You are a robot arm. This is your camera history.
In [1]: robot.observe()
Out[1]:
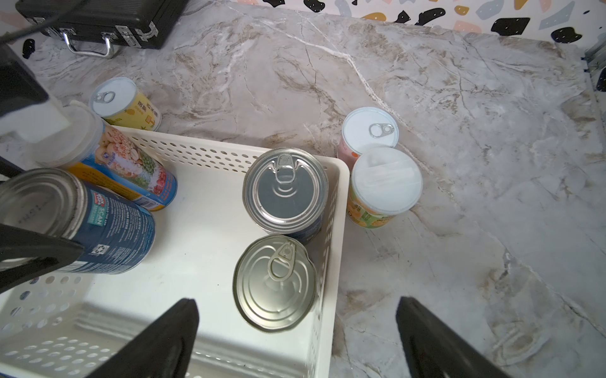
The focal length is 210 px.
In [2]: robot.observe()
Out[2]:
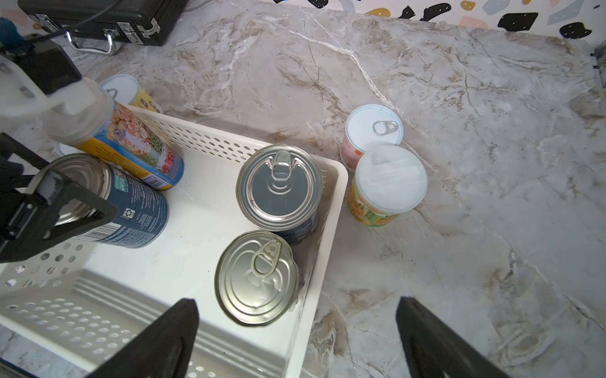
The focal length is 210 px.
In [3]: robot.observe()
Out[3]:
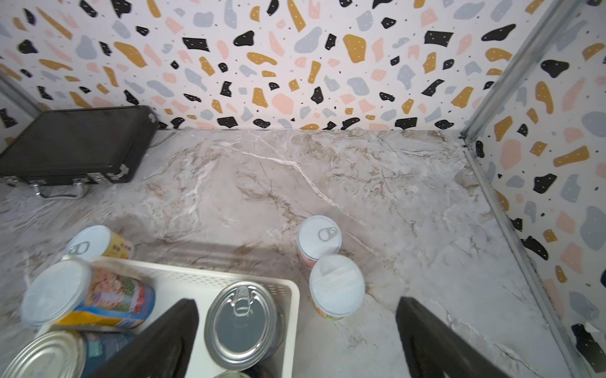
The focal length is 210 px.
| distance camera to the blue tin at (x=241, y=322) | 253 mm |
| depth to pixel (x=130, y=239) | 434 mm |
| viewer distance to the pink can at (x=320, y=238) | 355 mm |
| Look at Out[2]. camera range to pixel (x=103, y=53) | 449 mm |
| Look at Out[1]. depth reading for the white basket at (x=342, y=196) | 231 mm |
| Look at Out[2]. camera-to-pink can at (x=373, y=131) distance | 283 mm |
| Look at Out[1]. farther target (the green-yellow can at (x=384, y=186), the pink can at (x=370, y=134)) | The pink can |
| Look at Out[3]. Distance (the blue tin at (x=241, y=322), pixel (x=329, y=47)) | 490 mm |
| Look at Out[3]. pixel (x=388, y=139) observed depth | 552 mm |
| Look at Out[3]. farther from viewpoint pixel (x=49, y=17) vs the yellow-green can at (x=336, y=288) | Pixel (x=49, y=17) |
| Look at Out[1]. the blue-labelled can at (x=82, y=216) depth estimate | 185 mm |
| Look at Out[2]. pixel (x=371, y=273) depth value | 279 mm |
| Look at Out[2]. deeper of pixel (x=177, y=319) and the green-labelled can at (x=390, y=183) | The green-labelled can at (x=390, y=183) |
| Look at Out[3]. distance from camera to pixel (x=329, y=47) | 453 mm |
